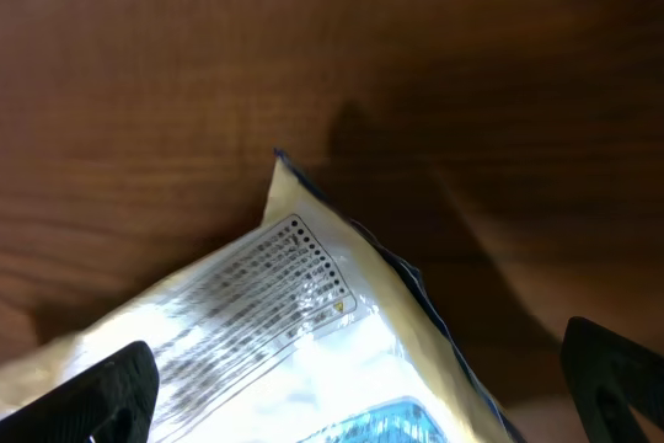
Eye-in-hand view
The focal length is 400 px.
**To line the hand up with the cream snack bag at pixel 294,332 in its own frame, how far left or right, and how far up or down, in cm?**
left: 1.8, then down: 2.3

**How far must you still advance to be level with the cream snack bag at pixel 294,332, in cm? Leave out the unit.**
3.8

